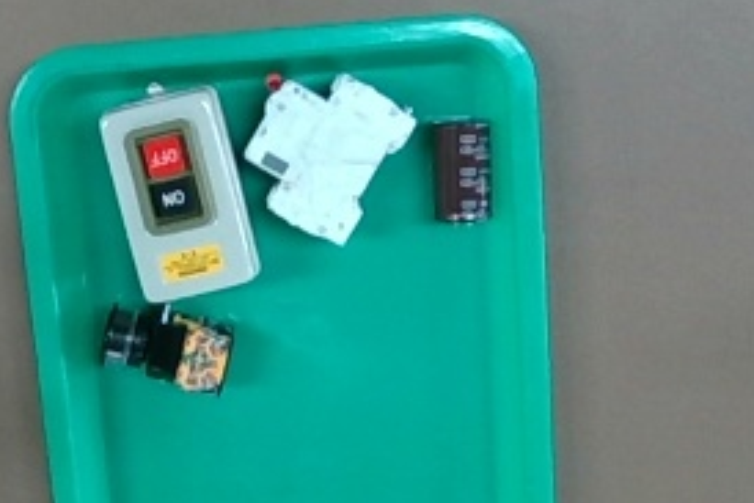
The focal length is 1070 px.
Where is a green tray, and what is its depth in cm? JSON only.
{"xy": [350, 498], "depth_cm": 58.9}
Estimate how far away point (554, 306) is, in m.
0.57
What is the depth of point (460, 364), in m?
0.57
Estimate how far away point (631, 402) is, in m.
0.58
